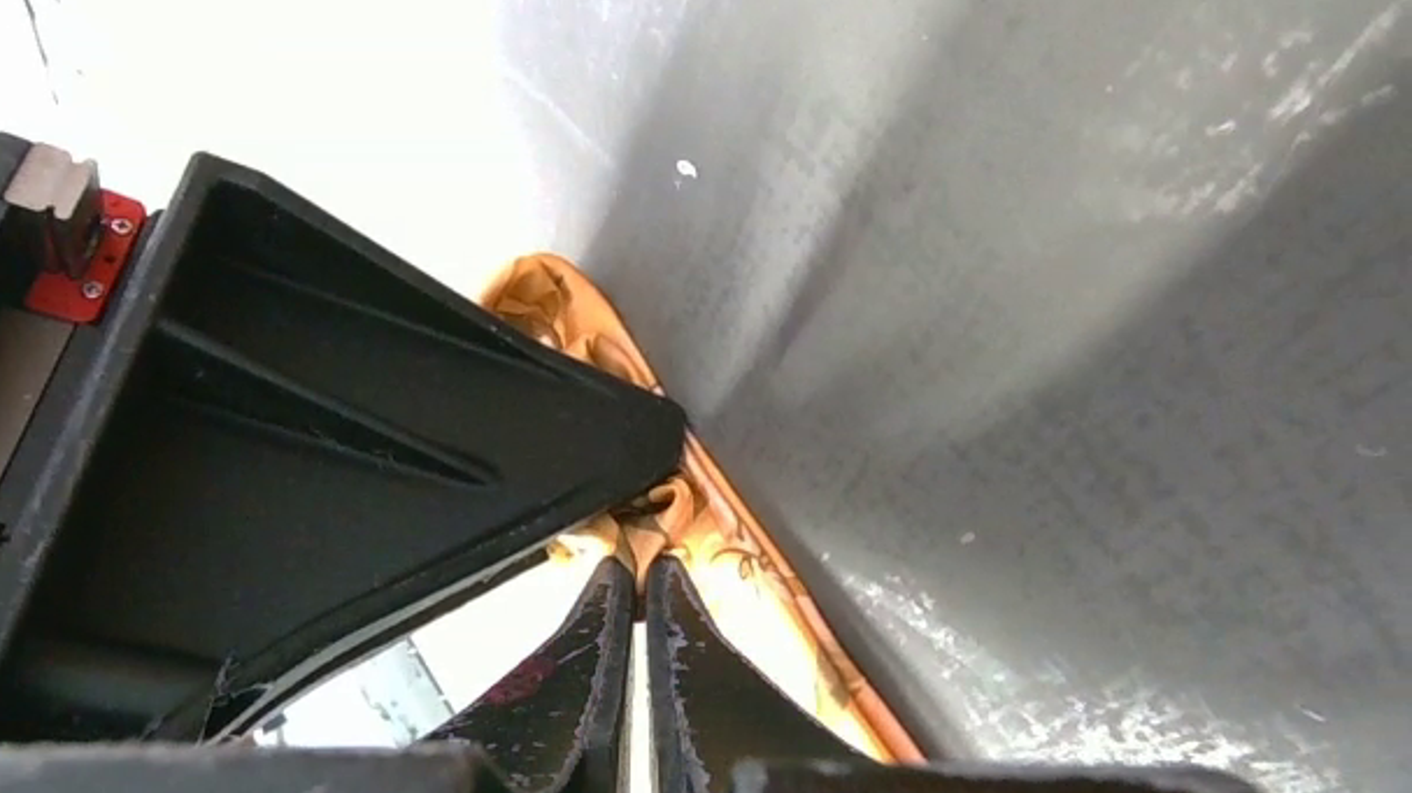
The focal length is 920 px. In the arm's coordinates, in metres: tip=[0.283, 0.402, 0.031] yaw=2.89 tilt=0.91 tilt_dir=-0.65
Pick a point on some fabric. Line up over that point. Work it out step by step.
Fabric: at (692, 517)
Going straight down, the gripper lands at: (720, 533)
Offset right in the image ≈ 0.001 m
Offset up in the image ≈ 0.008 m
Image right, in the arm's axes = (cos(yaw), sin(yaw)) = (cos(2.89), sin(2.89)) = (-0.969, 0.249)
Image up, in the arm's axes = (-sin(yaw), cos(yaw)) = (-0.249, -0.969)
Move = offset right × image right + offset up × image up = 0.001 × (-0.969, 0.249) + 0.008 × (-0.249, -0.969) = (-0.003, -0.008) m
Target = tip + move = (0.283, 0.402) + (-0.003, -0.008) = (0.280, 0.394) m
Distance to move = √((-0.003)² + (-0.008)²) = 0.009 m
Lined up already (within 0.02 m)? 0.009 < 0.02, so yes
